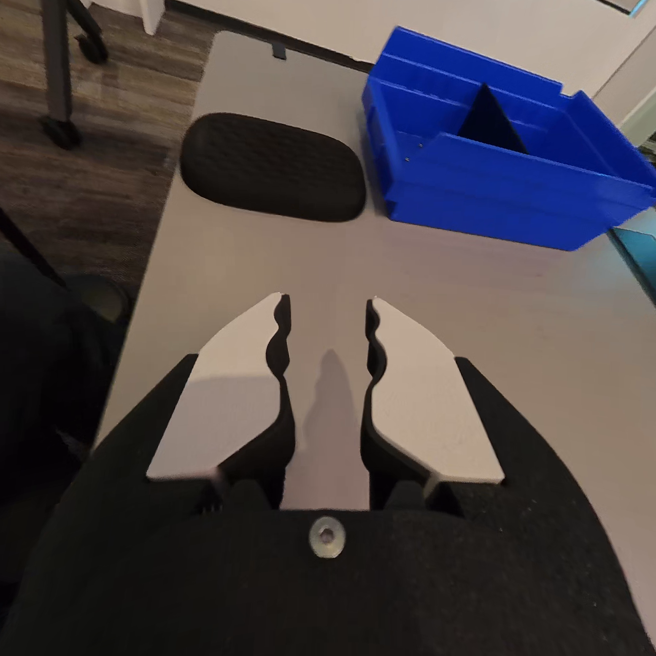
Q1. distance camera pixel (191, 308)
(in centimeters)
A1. 22.7 centimeters

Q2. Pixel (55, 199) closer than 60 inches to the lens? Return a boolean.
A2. true

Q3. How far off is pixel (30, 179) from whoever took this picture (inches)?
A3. 43.0 inches

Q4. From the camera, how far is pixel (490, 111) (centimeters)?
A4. 37.6 centimeters

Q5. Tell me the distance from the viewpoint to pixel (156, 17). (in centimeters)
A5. 180.5 centimeters

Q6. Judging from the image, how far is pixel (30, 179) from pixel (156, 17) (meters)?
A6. 1.495 meters

